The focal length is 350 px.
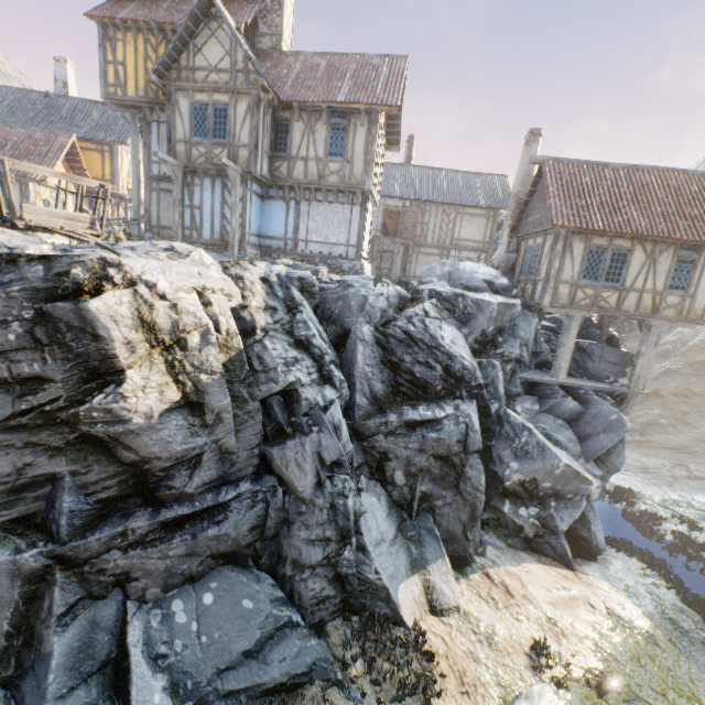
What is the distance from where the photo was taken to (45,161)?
63.1ft

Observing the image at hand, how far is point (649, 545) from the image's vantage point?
15.8m

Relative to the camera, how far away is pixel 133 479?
6.38 m

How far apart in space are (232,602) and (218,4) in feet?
61.8

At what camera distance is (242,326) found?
746cm

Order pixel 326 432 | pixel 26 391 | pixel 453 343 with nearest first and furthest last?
pixel 26 391 → pixel 326 432 → pixel 453 343

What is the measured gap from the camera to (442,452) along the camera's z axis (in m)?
9.95

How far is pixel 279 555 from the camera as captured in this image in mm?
7758

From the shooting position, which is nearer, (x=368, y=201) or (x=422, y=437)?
(x=422, y=437)

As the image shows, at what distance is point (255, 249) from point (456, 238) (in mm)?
15177

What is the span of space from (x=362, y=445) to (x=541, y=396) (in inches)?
402

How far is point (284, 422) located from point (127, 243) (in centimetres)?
463

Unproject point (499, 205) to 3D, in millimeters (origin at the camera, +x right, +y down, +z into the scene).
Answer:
(10071, -10071, 24141)

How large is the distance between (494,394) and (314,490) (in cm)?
837

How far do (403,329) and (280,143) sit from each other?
10607mm

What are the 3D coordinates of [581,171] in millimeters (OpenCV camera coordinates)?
(9463, -7502, 14594)

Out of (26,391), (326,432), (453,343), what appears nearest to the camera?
(26,391)

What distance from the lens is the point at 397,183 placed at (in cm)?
2538

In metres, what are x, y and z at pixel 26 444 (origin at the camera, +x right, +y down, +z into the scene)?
(-4.99, 1.41, 5.41)

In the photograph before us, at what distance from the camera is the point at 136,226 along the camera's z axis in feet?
59.6

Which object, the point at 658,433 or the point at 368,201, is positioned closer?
the point at 368,201

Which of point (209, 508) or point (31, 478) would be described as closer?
point (31, 478)

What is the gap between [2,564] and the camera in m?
5.26
